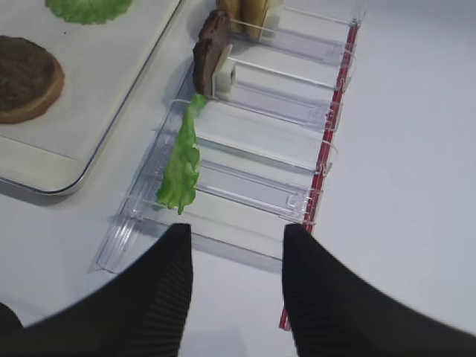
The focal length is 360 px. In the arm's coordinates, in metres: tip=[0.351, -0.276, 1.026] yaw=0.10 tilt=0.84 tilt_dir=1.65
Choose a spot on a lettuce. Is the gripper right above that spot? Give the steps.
Lettuce: at (180, 167)
Where the gripper would land: (231, 307)
Error right in the picture ~ -0.045 m
Error up in the picture ~ 0.102 m
Picture right, in the arm's axes = (cos(yaw), sin(yaw)) = (cos(0.10), sin(0.10)) = (0.995, 0.100)
Picture up, in the arm's axes = (-sin(yaw), cos(yaw)) = (-0.100, 0.995)
Move = error right * picture right + error up * picture up = -0.045 * (0.995, 0.100) + 0.102 * (-0.100, 0.995) = (-0.055, 0.097) m
Target = tip + move = (0.351, -0.276) + (-0.055, 0.097) = (0.296, -0.179) m
Length of the move = sqrt((-0.055)**2 + 0.097**2) = 0.112 m
Lined up (within 0.02 m)? 0.112 >= 0.02, so no
